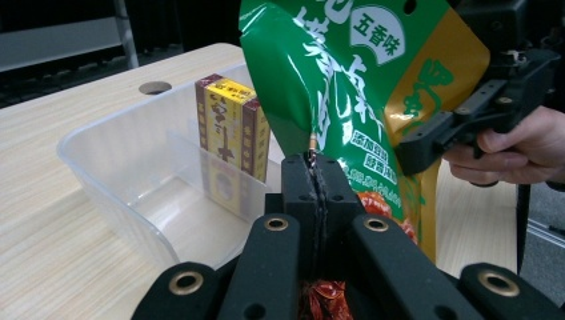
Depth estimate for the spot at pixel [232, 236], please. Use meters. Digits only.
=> 0.263
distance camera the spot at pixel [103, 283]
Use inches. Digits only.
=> 8.6
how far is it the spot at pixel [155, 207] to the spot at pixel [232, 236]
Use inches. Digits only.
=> 3.3
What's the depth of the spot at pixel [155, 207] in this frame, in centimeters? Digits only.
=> 27.9
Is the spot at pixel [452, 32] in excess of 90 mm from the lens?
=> yes
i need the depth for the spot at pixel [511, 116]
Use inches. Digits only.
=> 6.7
